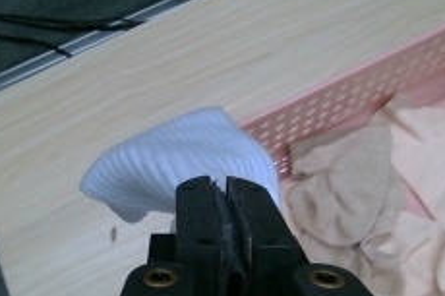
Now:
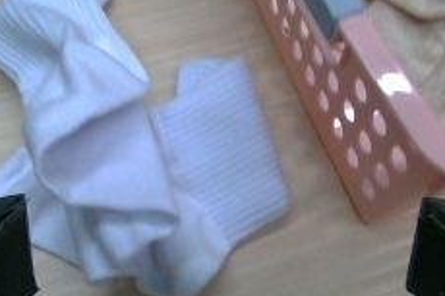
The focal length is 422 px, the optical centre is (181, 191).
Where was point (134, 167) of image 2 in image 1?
out of view
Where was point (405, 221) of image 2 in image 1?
out of view
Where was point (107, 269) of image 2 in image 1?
out of view
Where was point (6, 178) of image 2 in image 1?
out of view
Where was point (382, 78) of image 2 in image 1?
out of view
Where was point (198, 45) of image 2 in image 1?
hidden
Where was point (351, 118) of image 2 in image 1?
out of view
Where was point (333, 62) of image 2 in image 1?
out of view
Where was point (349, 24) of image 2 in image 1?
out of view
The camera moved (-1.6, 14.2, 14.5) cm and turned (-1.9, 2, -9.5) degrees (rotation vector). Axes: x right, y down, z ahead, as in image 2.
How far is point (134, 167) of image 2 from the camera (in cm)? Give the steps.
Same point in image 1: out of view, so can't triangulate
Estimated depth ≈ 16.2 cm
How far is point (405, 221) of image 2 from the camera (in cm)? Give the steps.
Same point in image 1: out of view, so can't triangulate
Estimated depth ≈ 19.6 cm
